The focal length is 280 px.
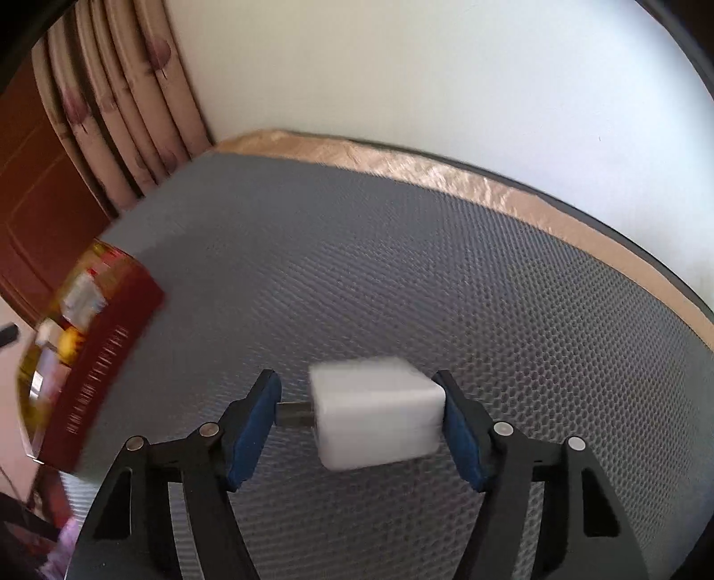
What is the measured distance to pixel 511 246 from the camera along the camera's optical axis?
198 millimetres

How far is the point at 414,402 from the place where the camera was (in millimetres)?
91

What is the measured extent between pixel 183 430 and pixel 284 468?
0.253 ft

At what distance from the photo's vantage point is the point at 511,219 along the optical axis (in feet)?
0.713

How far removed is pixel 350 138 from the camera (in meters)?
0.389

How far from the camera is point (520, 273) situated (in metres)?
0.182

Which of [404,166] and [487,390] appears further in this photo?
[404,166]

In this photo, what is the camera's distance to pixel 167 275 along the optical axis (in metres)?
0.241

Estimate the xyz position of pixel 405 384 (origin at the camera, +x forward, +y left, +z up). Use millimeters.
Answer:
(98, -18, -30)

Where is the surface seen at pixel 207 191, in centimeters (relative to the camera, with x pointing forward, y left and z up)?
(34.3, 22.3, 16.8)

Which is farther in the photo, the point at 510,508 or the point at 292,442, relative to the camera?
the point at 292,442

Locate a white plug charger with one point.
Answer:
(375, 415)

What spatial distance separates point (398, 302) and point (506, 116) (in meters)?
0.254

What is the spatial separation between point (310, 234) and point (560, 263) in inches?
8.63

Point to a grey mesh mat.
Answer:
(446, 276)

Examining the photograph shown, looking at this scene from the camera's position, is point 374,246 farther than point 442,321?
Yes

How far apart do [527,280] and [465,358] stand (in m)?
0.085

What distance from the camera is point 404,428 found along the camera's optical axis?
0.299 feet

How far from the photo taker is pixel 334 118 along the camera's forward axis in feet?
1.243
